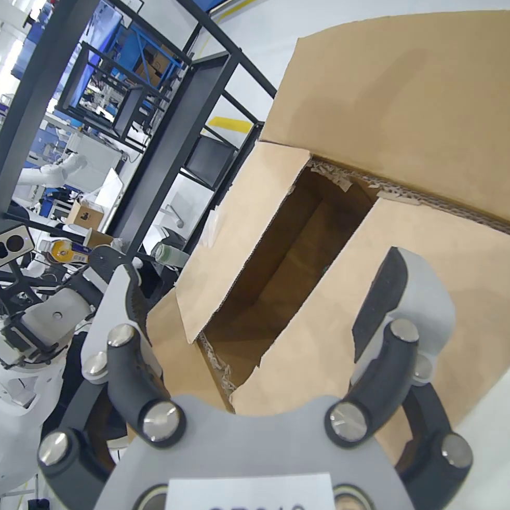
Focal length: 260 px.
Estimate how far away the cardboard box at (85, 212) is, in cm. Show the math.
True size ≈ 14.4 cm
Edge pixels: (81, 226), (90, 202)
Size in the image = √((90 − 81)² + (226 − 202)²) = 26 px
Distance from the camera = focal length × true size / size in the image = 260 × 14.4 / 26 = 144.0 cm
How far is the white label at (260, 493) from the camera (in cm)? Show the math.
True size ≈ 3.6 cm
Edge pixels: (167, 493), (333, 493)
Size in the image = 333 − 167 = 166 px
Distance from the camera = focal length × true size / size in the image = 260 × 3.6 / 166 = 5.6 cm
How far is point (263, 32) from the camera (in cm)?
226.8
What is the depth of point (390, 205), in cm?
17.6
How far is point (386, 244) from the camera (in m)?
0.17
